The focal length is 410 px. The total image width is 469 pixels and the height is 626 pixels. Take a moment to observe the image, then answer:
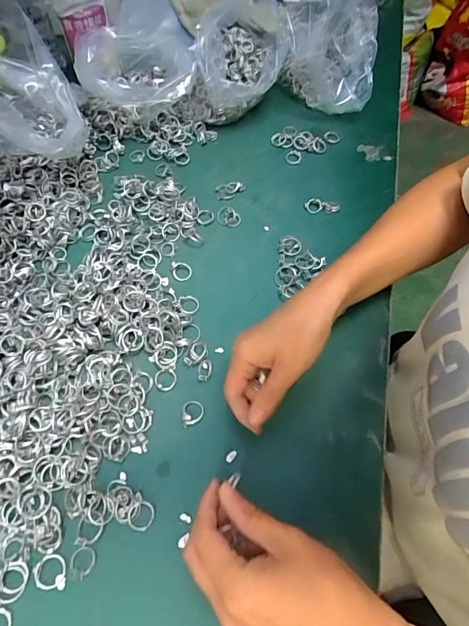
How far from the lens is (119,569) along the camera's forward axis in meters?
0.326

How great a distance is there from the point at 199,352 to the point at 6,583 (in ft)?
0.746

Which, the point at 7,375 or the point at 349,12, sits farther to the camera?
the point at 349,12

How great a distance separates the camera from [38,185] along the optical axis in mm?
466

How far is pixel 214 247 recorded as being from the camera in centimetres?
46.8

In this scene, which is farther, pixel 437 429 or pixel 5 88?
pixel 5 88

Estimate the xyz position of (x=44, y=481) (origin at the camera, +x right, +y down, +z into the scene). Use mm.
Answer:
(-158, 137, 348)

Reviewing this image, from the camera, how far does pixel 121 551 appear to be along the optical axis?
33.0cm

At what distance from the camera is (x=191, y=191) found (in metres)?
0.497

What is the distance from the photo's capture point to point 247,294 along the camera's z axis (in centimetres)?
44.0

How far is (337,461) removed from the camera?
36.3 cm

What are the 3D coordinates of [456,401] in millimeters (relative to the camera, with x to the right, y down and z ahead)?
(124, 49, 237)

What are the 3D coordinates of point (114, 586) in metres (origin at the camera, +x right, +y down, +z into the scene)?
(-0.089, 0.201, 0.321)

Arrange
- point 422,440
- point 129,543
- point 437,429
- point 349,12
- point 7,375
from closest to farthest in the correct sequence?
point 437,429, point 422,440, point 129,543, point 7,375, point 349,12

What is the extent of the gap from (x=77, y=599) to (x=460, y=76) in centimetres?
192.5

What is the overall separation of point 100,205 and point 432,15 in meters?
1.663

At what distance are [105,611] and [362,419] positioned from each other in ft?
0.815

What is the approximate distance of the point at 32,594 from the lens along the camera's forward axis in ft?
1.044

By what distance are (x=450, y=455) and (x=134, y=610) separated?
25.1 cm

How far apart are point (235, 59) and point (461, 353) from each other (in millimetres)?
490

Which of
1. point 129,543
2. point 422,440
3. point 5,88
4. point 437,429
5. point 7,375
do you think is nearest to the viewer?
point 437,429

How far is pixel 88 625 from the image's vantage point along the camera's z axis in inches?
12.23

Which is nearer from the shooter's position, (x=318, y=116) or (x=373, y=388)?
(x=373, y=388)
